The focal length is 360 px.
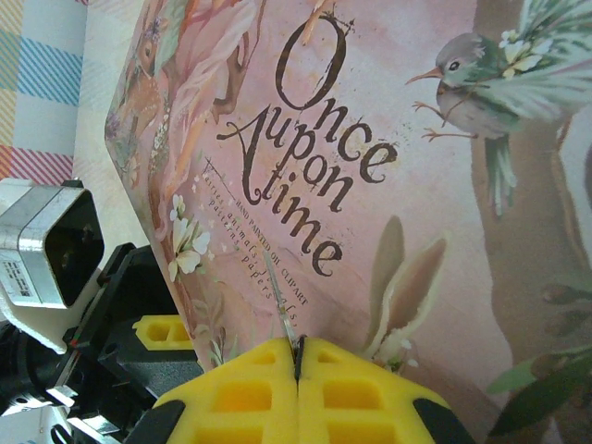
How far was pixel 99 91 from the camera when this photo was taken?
514 millimetres

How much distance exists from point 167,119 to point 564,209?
6.09 inches

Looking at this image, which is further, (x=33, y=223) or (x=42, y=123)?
(x=42, y=123)

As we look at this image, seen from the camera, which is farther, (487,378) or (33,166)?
(33,166)

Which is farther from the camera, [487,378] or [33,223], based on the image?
[33,223]

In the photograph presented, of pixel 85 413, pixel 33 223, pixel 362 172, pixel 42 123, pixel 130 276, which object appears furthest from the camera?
pixel 42 123

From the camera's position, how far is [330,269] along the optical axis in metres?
0.097

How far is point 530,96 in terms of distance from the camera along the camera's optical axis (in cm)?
6.6

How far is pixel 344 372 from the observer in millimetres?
73

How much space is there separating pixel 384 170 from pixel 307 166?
0.084 feet

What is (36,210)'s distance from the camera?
5.82 inches

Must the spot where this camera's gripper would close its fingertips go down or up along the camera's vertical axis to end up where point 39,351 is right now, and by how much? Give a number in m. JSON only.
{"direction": "down", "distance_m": 0.034}

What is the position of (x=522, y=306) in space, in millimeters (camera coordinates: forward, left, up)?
(65, -42, -15)

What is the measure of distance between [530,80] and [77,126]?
0.663 metres

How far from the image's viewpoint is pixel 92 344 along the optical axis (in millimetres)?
167

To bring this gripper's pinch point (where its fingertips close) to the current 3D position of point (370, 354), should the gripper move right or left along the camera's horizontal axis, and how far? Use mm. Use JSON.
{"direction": "right", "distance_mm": 17}

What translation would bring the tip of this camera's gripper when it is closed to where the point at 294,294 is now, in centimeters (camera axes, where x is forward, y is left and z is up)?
(1.3, 0.1, 1.4)

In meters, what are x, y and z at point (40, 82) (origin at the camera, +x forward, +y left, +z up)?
(0.591, 0.413, 0.231)

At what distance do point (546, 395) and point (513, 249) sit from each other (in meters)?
0.025

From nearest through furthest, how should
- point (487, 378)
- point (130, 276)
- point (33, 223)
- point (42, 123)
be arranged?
1. point (487, 378)
2. point (33, 223)
3. point (130, 276)
4. point (42, 123)

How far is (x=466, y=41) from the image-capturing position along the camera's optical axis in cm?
7.5

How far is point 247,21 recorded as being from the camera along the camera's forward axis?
0.421 ft

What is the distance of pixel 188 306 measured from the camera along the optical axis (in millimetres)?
146

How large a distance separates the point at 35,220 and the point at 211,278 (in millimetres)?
75

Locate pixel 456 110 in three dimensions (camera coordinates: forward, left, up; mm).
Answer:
(75, -34, 24)

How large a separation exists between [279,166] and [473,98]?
0.058 m

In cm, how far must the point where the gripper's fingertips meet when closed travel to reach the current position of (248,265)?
3.9
